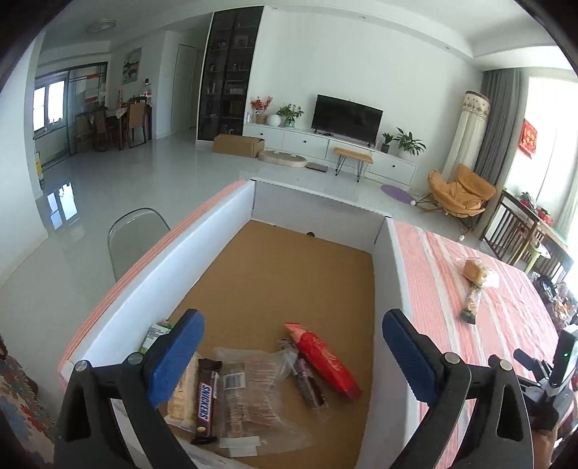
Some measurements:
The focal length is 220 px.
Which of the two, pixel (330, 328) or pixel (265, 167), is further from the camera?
Pixel (265, 167)
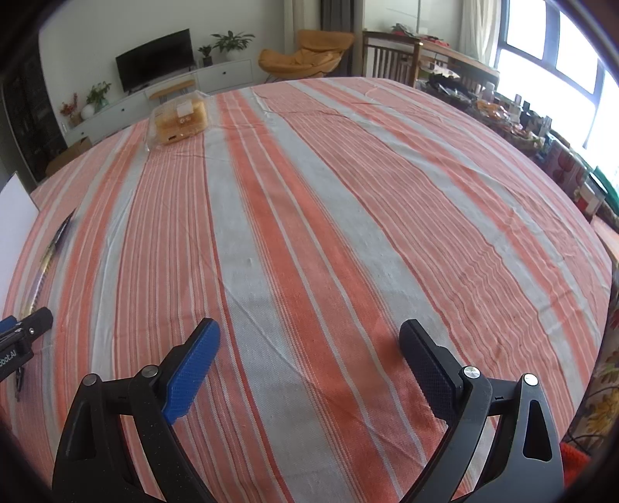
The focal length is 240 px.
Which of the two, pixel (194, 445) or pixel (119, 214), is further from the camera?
Pixel (119, 214)
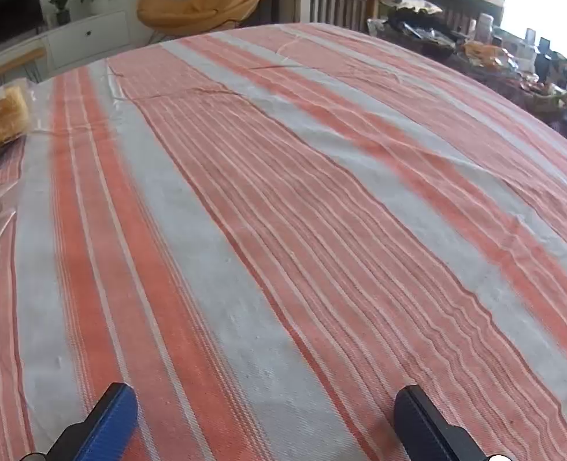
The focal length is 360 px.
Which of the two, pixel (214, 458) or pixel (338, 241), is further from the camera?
Pixel (338, 241)
